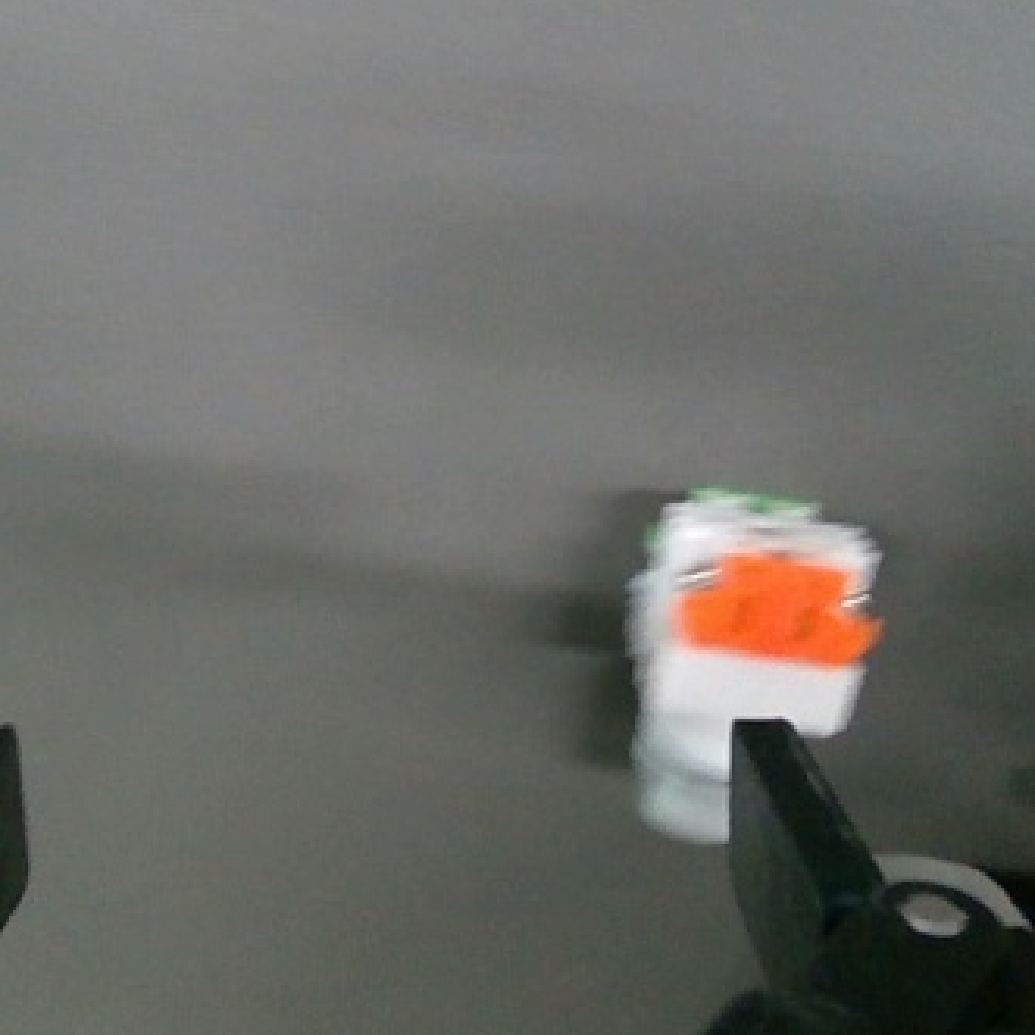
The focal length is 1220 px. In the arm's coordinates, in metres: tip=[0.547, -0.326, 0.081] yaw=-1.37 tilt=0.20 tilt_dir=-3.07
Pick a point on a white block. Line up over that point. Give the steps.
White block: at (752, 645)
Spot straight below the gripper: (416, 528)
Gap right in the picture ≈ 0.062 m
Gap up in the picture ≈ -0.010 m
Picture right, in the arm's axes = (cos(yaw), sin(yaw)) = (cos(-1.37), sin(-1.37)) = (0.199, -0.980)
Picture up, in the arm's axes = (-sin(yaw), cos(yaw)) = (0.980, 0.199)
Move = gap right · picture right + gap up · picture up = 0.062 · (0.199, -0.980) + (-0.010) · (0.980, 0.199) = (0.003, -0.063) m
Target = tip + move = (0.547, -0.326) + (0.003, -0.063) = (0.550, -0.389) m
Distance to move = √(0.003² + (-0.063)²) = 0.063 m
Lined up before moving (within 0.02 m)? 0.063 ≥ 0.02, so no
